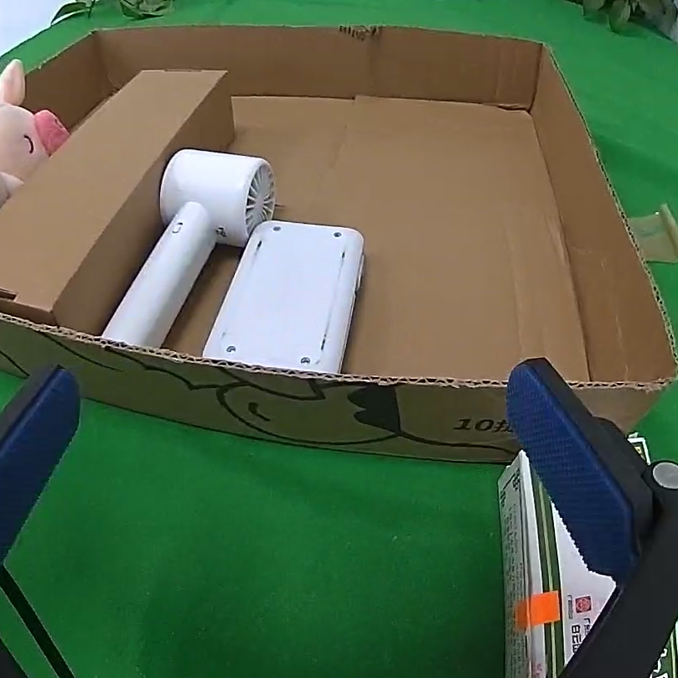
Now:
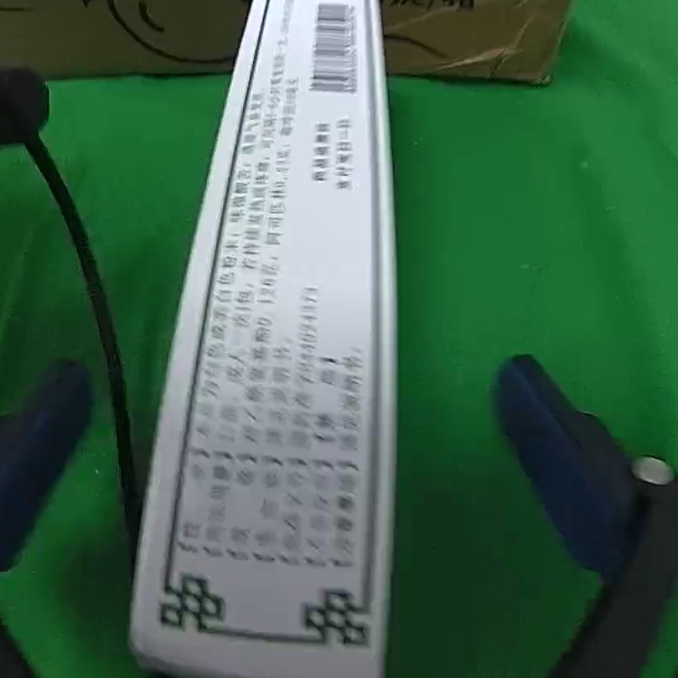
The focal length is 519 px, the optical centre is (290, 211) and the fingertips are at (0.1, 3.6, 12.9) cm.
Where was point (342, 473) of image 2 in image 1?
out of view
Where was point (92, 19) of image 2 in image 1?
[193, 397]
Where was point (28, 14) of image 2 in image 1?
[118, 373]
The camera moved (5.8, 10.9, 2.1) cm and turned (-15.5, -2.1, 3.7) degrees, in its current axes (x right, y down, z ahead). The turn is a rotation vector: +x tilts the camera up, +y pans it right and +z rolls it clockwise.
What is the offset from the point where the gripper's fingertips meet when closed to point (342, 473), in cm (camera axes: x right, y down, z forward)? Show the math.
In image 1: out of view, so can't triangulate
Estimated depth: about 7.3 cm
Right of the camera: about 0.8 cm
Down from the camera: about 4.1 cm
Offset = (right, down, depth) - fingertips = (0.8, 4.1, 7.3) - (0.1, 3.6, 12.9) = (0.7, 0.5, -5.6) cm
Between the fingers? no
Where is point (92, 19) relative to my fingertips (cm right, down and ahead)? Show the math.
In image 1: (193, 397)
Lens distortion: too large to triangulate
Estimated depth: about 21.0 cm
Right of the camera: about -8.9 cm
Down from the camera: about -8.6 cm
Offset = (right, down, depth) - fingertips = (-8.9, -8.6, 21.0) - (0.1, 3.6, 12.9) = (-9.0, -12.2, 8.1) cm
Between the fingers? no
